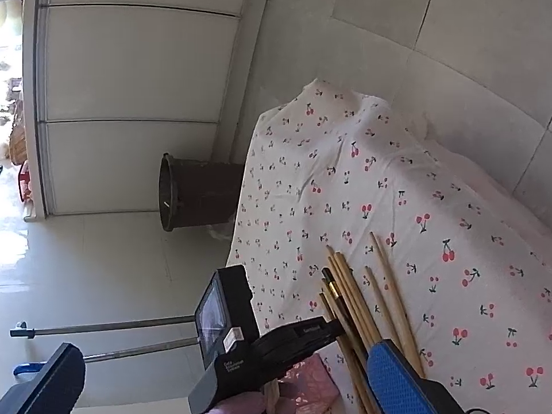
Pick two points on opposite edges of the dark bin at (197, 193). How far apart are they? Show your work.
Real size ≈ 21.1 cm
Opposite edges: (193, 225), (203, 161)
Size in pixels = √((203 − 193)² + (225 − 161)²) = 65 px
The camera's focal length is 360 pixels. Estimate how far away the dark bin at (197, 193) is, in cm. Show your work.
Depth = focal length × real size ÷ size in pixels = 360 × 21.1 ÷ 65 = 116.9 cm
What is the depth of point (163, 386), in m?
0.877
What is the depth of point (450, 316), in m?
0.234
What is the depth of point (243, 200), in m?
0.605
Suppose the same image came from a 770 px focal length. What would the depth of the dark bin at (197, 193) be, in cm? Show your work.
Depth = focal length × real size ÷ size in pixels = 770 × 21.1 ÷ 65 = 250.0 cm
